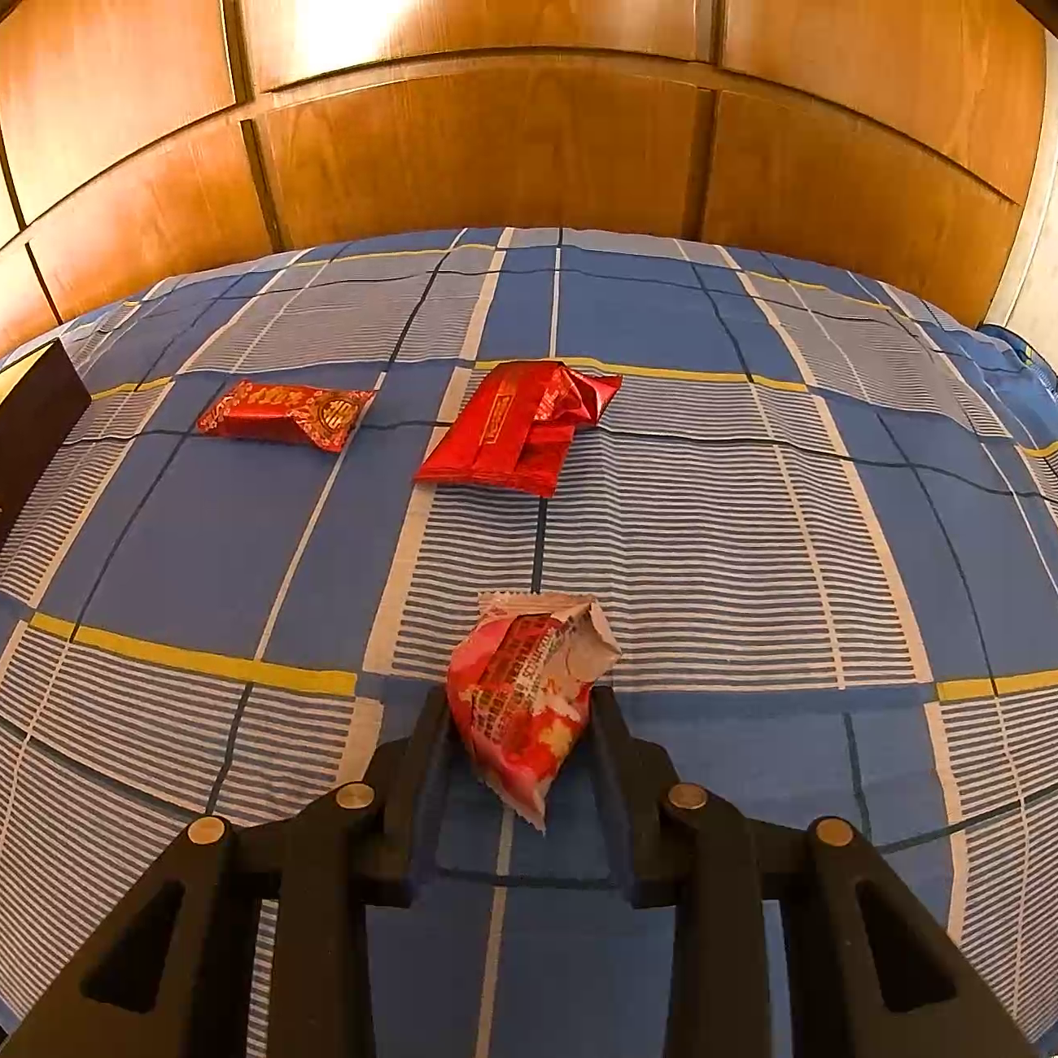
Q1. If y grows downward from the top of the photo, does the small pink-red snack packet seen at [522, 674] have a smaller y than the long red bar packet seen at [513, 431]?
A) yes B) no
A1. B)

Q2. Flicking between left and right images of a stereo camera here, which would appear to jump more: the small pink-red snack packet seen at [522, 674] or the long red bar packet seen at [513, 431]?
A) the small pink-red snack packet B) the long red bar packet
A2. A)

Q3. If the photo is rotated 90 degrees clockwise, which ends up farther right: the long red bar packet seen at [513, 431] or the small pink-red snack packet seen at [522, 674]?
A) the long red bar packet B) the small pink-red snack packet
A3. A)

